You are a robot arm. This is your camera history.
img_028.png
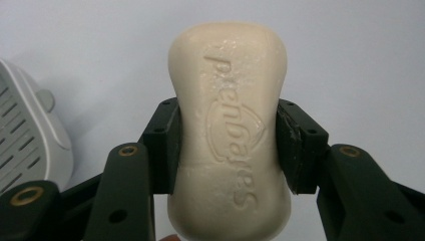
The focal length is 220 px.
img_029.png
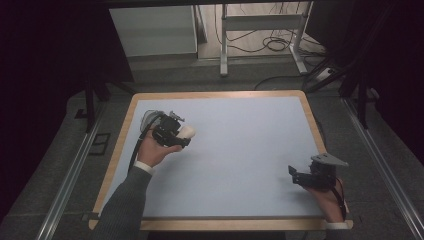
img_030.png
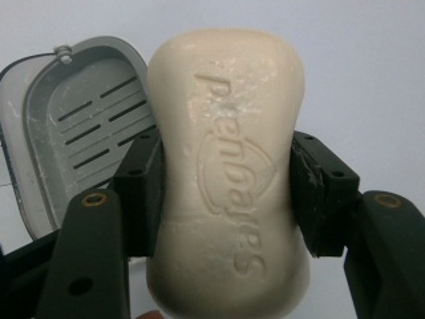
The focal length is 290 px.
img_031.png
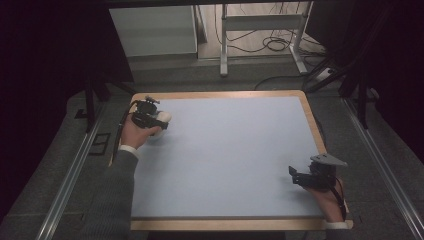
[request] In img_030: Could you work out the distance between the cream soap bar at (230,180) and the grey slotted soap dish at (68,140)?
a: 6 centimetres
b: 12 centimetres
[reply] b
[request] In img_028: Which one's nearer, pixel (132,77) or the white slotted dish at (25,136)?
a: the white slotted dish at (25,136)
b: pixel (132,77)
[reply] a
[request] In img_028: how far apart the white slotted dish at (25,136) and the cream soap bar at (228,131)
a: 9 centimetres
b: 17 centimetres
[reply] b
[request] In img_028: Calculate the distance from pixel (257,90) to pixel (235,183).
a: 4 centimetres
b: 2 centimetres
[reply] a
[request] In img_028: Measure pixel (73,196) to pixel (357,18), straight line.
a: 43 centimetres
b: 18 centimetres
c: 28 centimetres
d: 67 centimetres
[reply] c
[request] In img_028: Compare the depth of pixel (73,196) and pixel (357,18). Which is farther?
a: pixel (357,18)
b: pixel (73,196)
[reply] a
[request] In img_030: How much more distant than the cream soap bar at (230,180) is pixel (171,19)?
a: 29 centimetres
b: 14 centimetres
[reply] b
